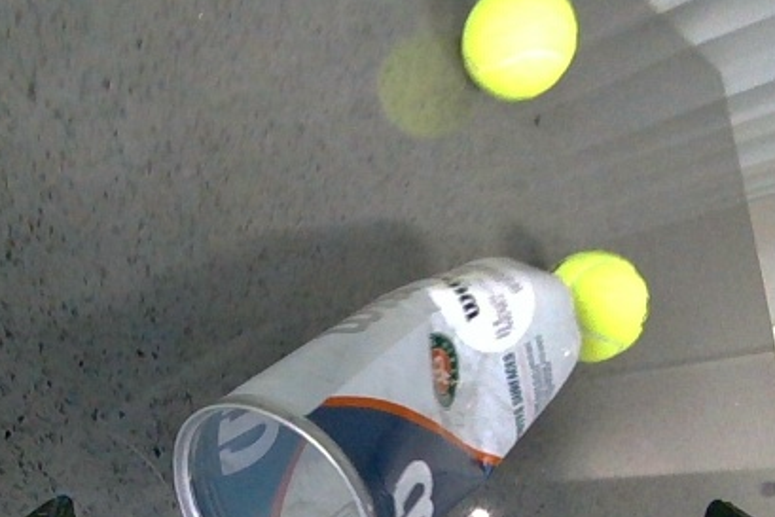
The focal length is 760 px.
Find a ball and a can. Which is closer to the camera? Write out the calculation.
Ball: at (520, 35), depth ~ 42.4 cm
Can: at (476, 362), depth ~ 27.8 cm
Compare the depths: 27.8 < 42.4
Closer: can
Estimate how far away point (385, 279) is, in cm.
37.1
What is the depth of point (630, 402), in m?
0.593
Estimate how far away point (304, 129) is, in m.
0.342
